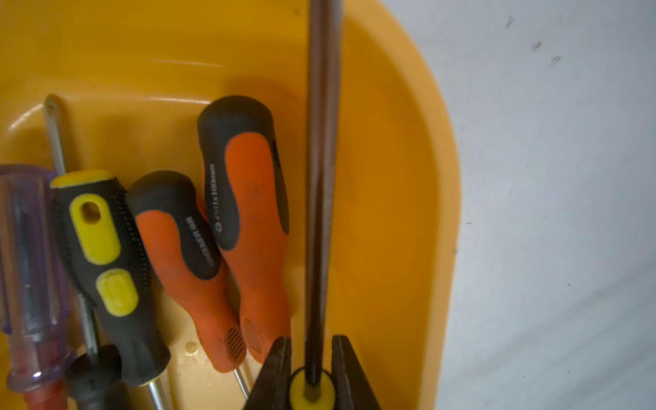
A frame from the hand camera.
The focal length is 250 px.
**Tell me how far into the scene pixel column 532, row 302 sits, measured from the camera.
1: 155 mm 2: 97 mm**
1

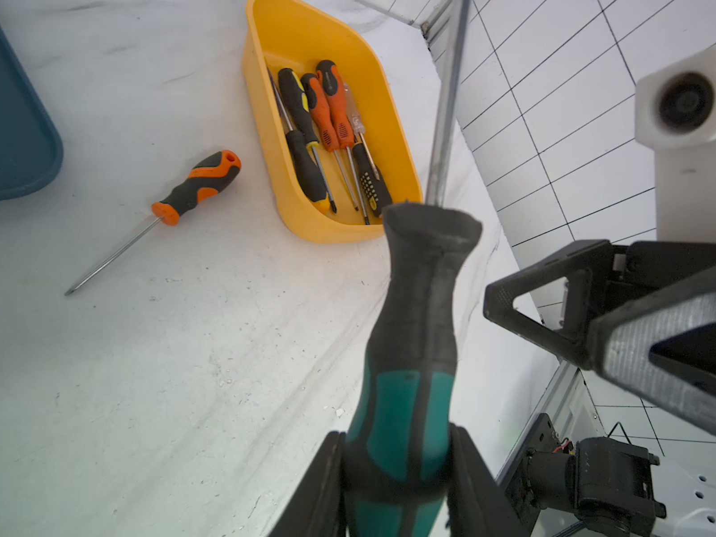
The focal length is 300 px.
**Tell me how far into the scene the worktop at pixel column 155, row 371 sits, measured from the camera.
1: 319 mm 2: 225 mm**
2

